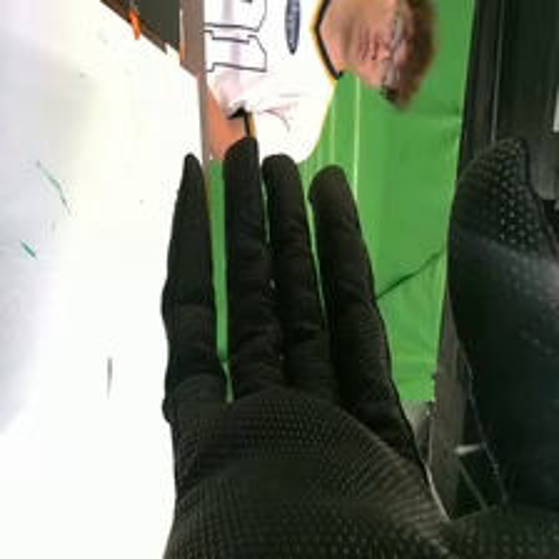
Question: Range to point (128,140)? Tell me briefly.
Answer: 24.1 cm or so.

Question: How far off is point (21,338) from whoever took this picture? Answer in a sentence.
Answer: Its depth is about 14.3 cm.

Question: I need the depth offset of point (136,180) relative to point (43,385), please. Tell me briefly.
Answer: Just about 9.8 cm.

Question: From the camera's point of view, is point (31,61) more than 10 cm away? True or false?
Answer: True.

